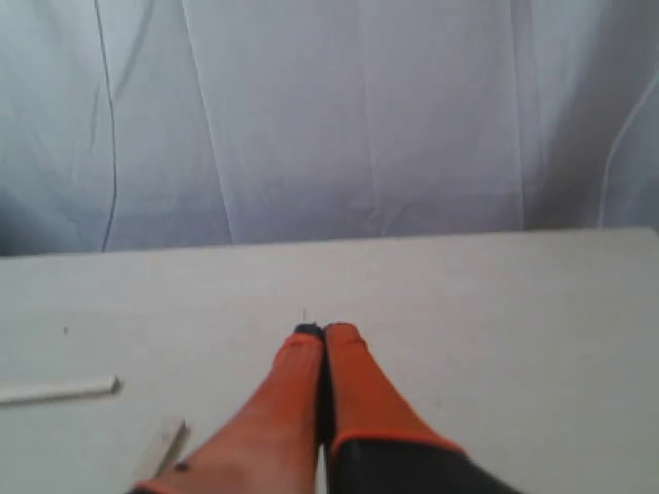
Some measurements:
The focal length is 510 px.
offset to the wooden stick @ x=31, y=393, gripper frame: Left: 10 inches, down: 9 inches, forward: 11 inches
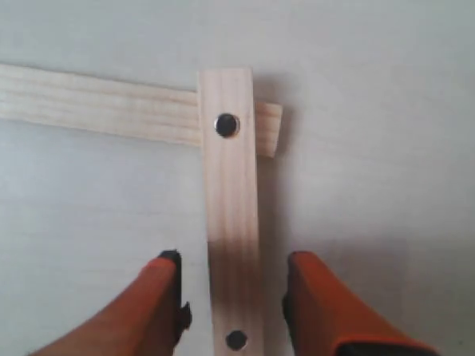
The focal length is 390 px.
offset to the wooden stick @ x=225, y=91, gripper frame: Left: 0 inches, up: 2 inches, forward: 1 inch
